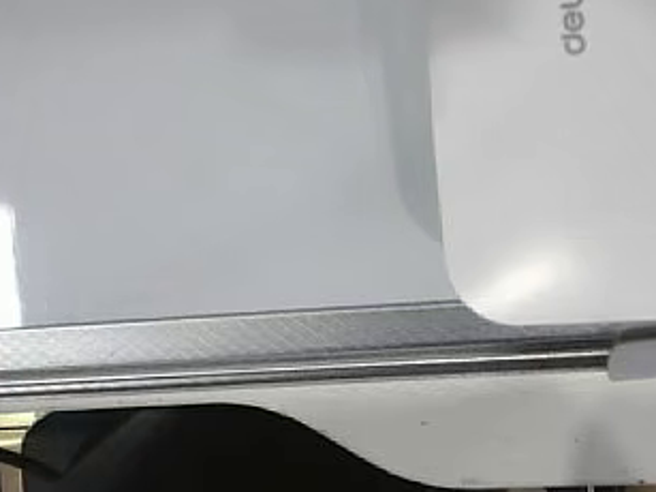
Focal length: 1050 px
Quick sanity check: the eraser at x=595, y=56 more than 500 mm out from the camera? Return a boolean.

False

Can you tell how far pixel x=120, y=270 is from the camera? Measure in mm. Just the number.

269

What's the range from the camera to pixel x=184, y=165? Measure in mm. Just the number.

262

From this vantage point, how far off is pixel x=22, y=343? Measure in mm. Just the number.

276

Tell me the distance from the viewpoint to pixel x=385, y=390. Measure in mm. Just the number.

264

